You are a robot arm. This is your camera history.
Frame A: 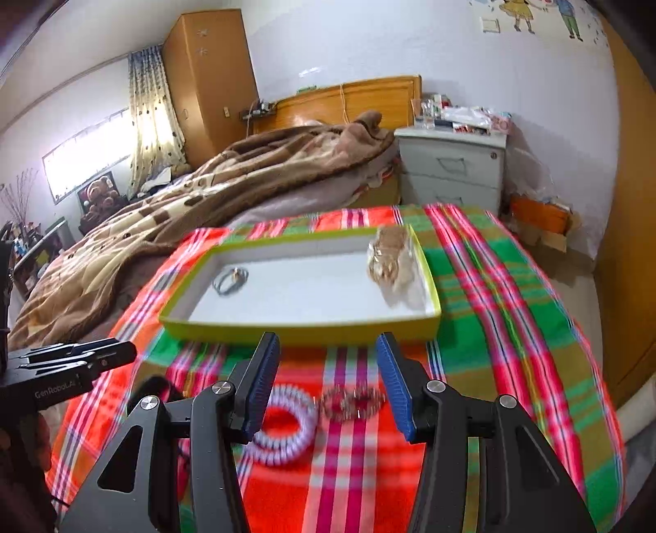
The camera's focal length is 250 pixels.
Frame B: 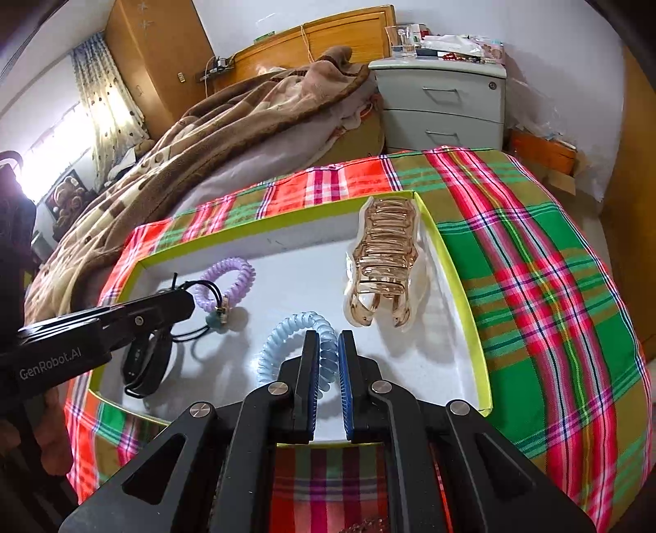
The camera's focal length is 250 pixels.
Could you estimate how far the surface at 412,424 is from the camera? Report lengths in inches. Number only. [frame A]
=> 2.6
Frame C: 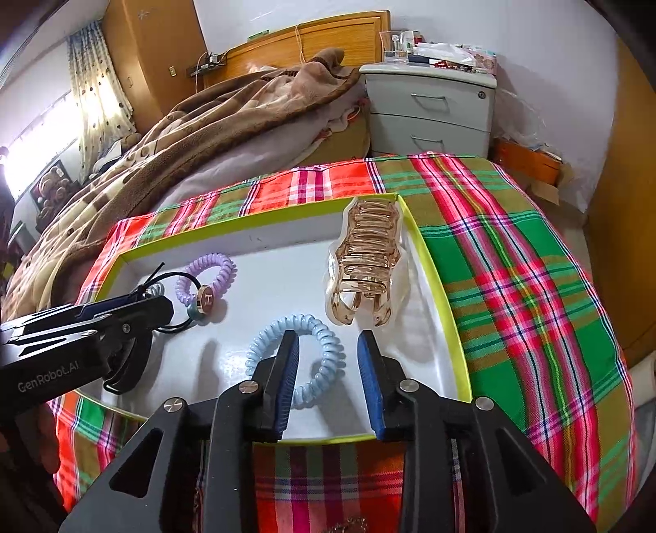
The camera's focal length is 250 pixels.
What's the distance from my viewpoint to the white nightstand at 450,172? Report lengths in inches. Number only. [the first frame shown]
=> 28.9
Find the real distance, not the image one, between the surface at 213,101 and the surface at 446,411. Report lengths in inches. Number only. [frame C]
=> 52.6
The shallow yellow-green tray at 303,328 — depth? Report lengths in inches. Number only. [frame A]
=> 7.6
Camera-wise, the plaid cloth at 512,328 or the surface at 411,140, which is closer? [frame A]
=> plaid cloth at 512,328
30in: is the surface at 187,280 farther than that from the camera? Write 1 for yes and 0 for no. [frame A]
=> 0
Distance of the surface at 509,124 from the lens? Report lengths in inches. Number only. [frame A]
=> 26.9
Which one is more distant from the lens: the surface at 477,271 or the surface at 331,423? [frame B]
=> surface at 477,271
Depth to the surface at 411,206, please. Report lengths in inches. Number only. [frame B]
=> 5.4
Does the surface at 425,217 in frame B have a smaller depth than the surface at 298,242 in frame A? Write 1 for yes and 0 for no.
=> 1
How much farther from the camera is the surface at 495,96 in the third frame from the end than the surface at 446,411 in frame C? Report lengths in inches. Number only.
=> 26.5
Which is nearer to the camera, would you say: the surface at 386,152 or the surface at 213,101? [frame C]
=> surface at 386,152
